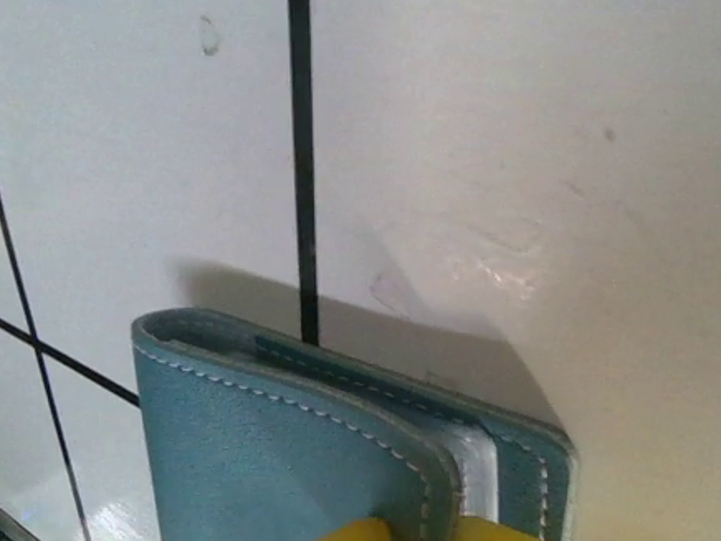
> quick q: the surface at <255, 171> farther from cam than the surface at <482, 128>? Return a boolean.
true
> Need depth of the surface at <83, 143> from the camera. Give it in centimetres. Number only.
13.2
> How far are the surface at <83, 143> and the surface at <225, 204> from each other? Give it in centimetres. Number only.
4.0
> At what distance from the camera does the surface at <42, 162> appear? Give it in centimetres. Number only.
14.5
